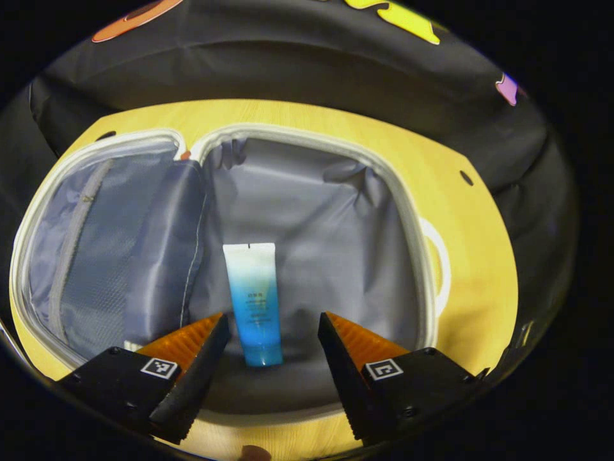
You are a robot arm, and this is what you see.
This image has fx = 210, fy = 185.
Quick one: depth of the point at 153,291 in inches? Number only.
3.6
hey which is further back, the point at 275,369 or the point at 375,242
point at 375,242
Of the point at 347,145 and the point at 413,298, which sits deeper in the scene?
point at 347,145
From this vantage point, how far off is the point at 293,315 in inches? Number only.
6.3
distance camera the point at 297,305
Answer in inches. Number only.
6.5
